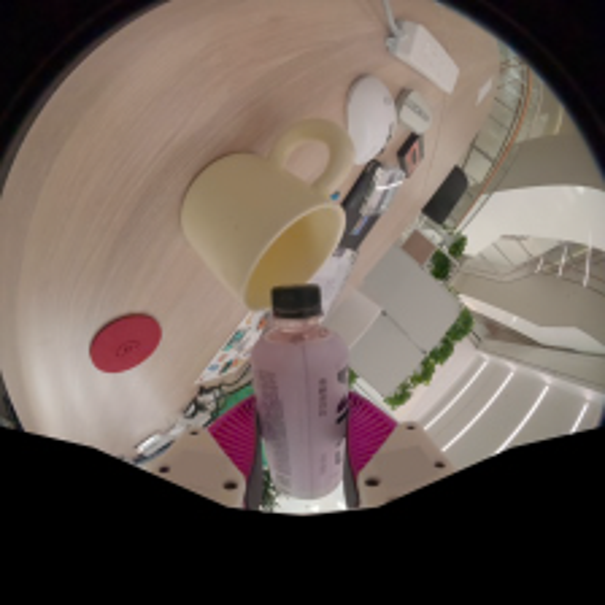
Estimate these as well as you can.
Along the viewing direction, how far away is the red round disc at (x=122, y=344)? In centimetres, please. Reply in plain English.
Depth: 17.9 cm.
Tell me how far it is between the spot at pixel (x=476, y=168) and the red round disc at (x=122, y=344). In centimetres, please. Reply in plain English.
Roughly 496.8 cm.
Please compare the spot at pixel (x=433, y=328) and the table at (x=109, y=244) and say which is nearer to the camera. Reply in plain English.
It's the table at (x=109, y=244).
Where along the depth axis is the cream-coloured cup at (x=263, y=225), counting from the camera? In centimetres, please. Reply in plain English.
I'd say 11.6 cm.
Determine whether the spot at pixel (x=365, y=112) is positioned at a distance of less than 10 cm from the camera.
Nope.
